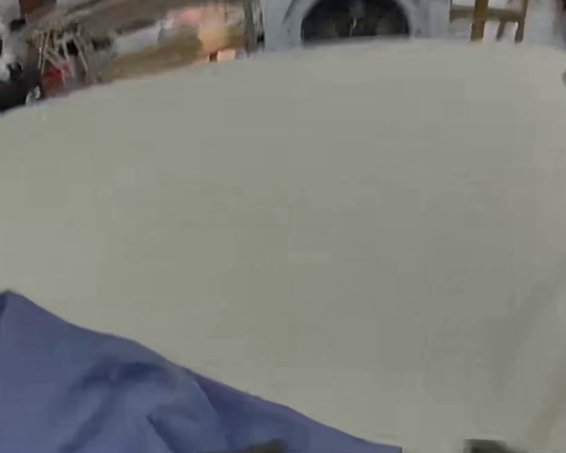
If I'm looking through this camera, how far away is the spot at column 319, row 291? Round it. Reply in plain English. Looking through the camera, the spot at column 319, row 291 is about 26 cm away.
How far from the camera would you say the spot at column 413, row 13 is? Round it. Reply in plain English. From where the picture was taken, the spot at column 413, row 13 is about 107 cm away.
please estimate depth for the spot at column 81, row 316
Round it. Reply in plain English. The spot at column 81, row 316 appears at a camera distance of 29 cm.
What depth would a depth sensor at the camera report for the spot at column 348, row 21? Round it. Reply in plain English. The estimated depth of the spot at column 348, row 21 from the camera is 115 cm.
